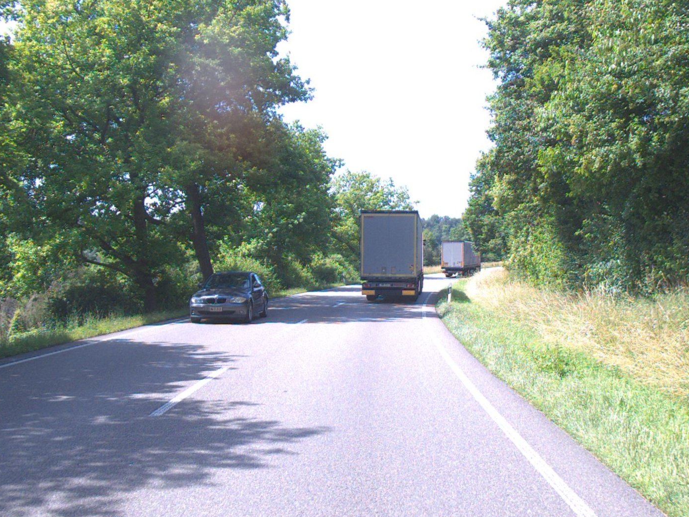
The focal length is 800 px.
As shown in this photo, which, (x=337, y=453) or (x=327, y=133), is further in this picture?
(x=327, y=133)

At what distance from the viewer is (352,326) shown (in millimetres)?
21748

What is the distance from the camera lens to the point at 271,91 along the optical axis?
28430 millimetres

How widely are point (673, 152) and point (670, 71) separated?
3884mm

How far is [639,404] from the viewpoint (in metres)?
8.00

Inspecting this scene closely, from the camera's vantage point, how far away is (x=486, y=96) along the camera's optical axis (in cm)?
2906

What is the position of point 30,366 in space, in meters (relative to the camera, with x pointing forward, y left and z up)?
(12.80, 4.97, -1.64)

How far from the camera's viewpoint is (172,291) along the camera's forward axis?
32.3 metres

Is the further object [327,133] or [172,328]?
[327,133]

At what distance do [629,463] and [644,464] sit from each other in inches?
5.7

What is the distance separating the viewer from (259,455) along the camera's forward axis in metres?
6.54

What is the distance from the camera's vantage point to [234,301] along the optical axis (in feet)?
76.6

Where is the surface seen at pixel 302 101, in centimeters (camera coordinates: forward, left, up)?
(2912, 152, 545)

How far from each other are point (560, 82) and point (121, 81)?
1310cm

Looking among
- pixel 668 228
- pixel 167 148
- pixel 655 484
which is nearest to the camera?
pixel 655 484

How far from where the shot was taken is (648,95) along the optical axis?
15.5 m

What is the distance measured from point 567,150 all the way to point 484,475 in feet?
50.5

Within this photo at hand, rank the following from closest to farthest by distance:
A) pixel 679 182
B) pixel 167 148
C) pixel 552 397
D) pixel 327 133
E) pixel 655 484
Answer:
pixel 655 484
pixel 552 397
pixel 679 182
pixel 167 148
pixel 327 133

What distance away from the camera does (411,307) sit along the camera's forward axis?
31793 mm

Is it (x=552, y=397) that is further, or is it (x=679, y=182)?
(x=679, y=182)

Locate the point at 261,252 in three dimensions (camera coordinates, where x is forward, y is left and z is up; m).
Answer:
(54.45, 5.65, 0.36)

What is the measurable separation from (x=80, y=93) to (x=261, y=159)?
6.58m

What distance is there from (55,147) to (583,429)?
80.0 feet
